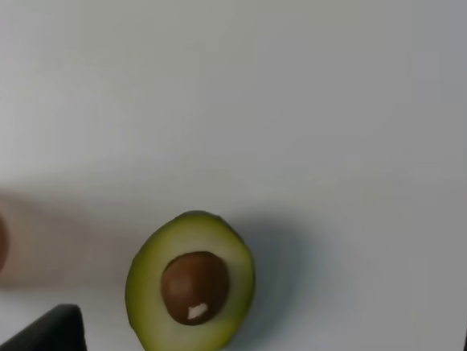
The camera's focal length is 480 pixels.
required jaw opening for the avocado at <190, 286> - 3 inches
